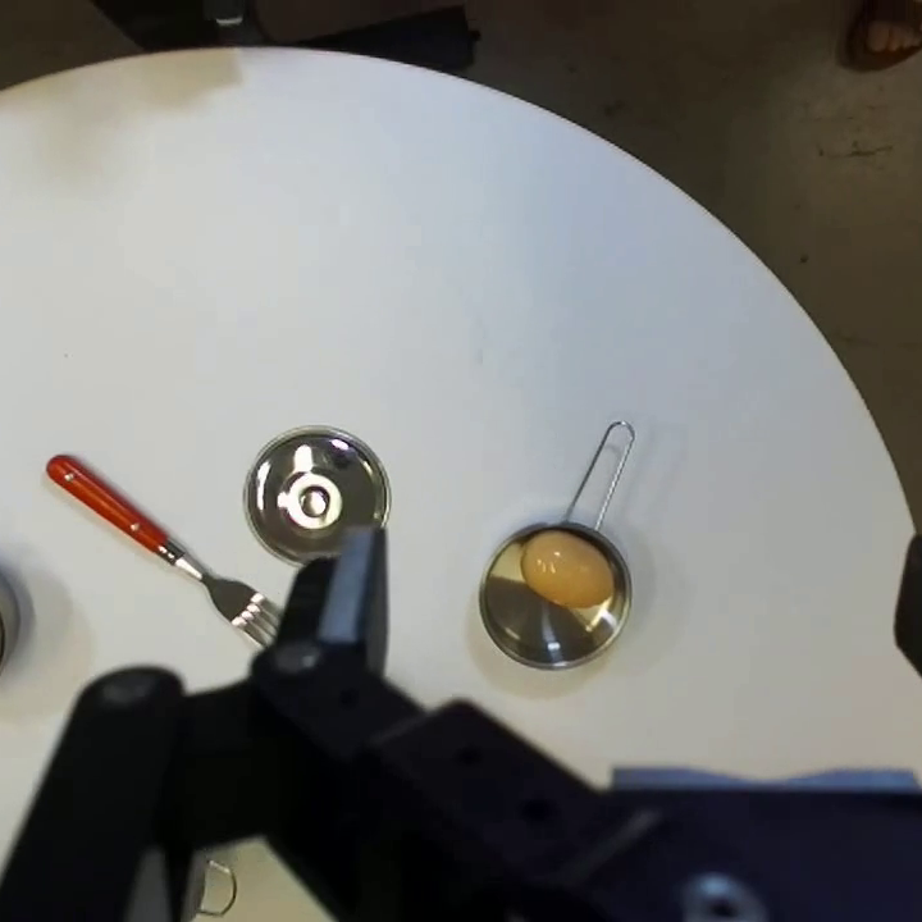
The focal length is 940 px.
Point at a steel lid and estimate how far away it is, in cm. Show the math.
Position in the image: (316, 478)
Edges: (252, 529), (372, 453)
Span in the image = sqrt((372 - 252)^2 + (529 - 453)^2) = 142 px
Real span: about 9.1 cm
Depth = focal length * real span / span in the image = 940 * 9.1 / 142 = 60.2 cm
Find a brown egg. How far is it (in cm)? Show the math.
Position in the image: (561, 561)
Edges: (523, 548), (612, 592)
Span in the image = sqrt((612 - 523)^2 + (592 - 548)^2) = 99 px
Real span: about 6.2 cm
Depth = focal length * real span / span in the image = 940 * 6.2 / 99 = 58.9 cm
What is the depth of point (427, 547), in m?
0.613
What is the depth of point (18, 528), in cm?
59.8
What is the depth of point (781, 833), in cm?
9.1
